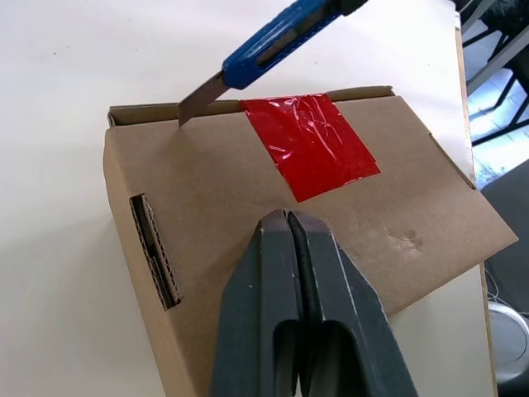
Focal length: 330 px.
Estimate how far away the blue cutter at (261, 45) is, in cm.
9.8
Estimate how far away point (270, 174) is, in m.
0.116
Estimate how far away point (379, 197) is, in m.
0.126
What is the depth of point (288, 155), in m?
0.123
